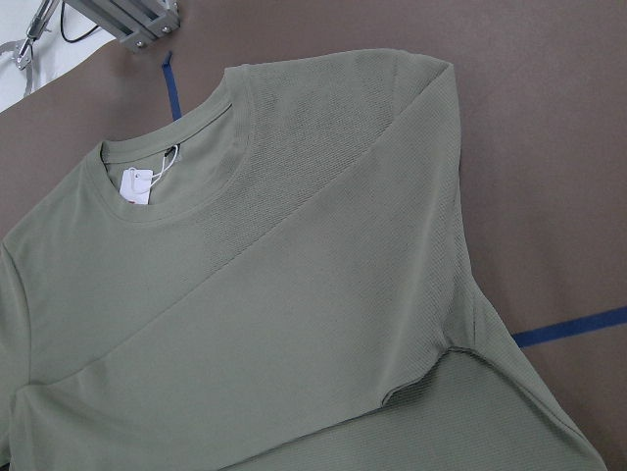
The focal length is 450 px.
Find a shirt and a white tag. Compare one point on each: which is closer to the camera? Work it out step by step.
Shirt: pixel (284, 314), depth ≈ 37.9 cm
White tag: pixel (142, 177), depth ≈ 46.0 cm
Depths: 37.9 < 46.0
Closer to the camera: shirt
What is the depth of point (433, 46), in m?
0.37
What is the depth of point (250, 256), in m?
0.40
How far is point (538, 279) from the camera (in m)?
0.32
